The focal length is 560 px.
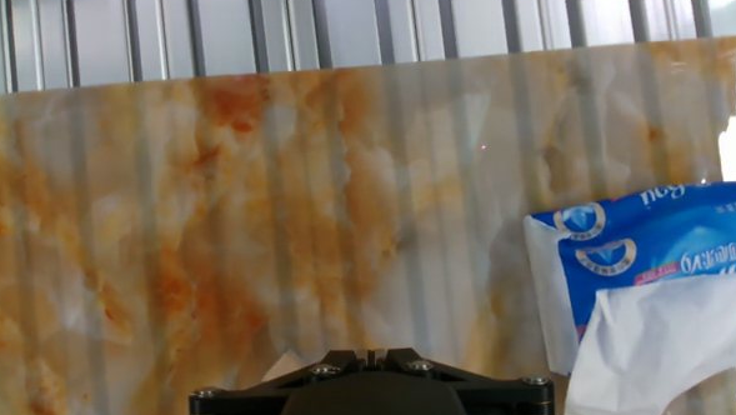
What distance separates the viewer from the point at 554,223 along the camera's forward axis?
0.33m

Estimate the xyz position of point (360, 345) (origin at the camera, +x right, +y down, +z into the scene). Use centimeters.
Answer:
(-0.5, 8.6, 35.1)

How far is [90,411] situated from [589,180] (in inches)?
13.41

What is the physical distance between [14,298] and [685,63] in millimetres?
446

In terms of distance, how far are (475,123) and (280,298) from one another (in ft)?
0.54

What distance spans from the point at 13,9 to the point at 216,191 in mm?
180

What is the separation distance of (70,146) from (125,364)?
0.461 feet

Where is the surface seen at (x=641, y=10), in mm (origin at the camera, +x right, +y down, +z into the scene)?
(175, -126, 362)

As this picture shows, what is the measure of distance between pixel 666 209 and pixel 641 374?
0.300ft

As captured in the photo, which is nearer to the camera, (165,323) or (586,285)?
(586,285)

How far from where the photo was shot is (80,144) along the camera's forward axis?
36.1cm

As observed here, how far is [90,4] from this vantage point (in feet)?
1.21

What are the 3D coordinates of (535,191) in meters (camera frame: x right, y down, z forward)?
(0.105, -0.010, 0.353)

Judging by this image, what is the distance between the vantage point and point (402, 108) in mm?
358

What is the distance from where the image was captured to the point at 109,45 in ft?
1.20

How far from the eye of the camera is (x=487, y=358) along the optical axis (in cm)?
34.7

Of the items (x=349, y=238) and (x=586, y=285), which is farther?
(x=349, y=238)

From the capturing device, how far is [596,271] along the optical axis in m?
0.30

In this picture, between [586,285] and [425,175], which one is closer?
[586,285]

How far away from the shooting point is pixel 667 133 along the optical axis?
1.161 feet

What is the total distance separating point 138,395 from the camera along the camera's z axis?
0.35 metres
